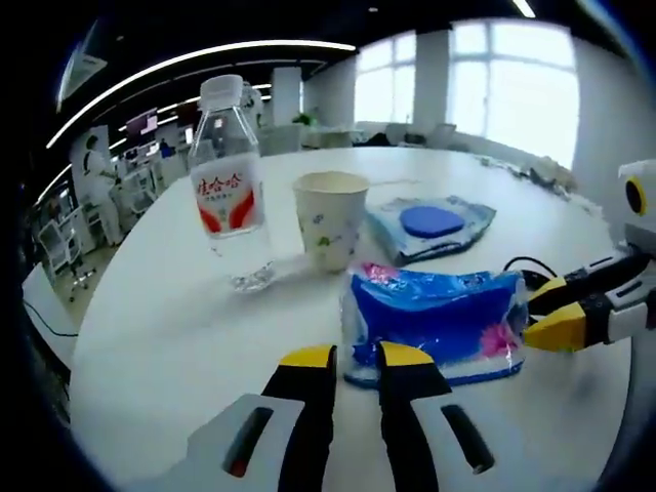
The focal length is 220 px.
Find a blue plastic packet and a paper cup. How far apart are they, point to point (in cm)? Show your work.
Blue plastic packet: pixel (467, 320), depth ~ 13.0 cm
Paper cup: pixel (331, 197), depth ~ 15.5 cm
Gap across the image ~ 12.9 cm
Depth gap = 15.5 - 13.0 = 2.5 cm
Total distance = sqrt(gap across the image**2 + depth gap**2) = sqrt(12.9**2 + 2.5**2) = 13.1 cm
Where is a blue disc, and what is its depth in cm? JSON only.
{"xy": [420, 220], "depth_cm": 27.5}
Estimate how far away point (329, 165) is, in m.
0.618
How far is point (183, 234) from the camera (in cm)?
27.1
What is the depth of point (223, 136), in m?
0.112
